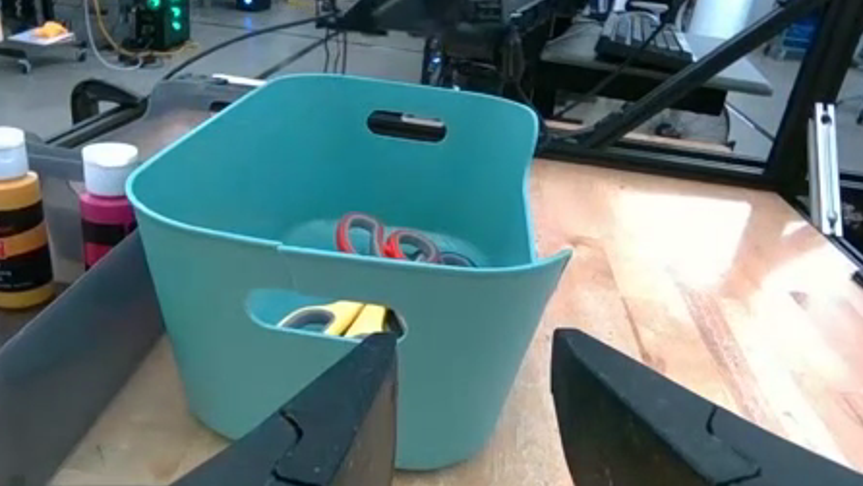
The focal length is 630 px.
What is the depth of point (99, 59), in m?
4.261
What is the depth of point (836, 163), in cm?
64.5
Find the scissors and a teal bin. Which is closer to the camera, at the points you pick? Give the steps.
Scissors: at (409, 244), depth ~ 44.4 cm
Teal bin: at (244, 194), depth ~ 39.9 cm
Comparison: 39.9 < 44.4
Closer: teal bin
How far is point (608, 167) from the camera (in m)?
0.723
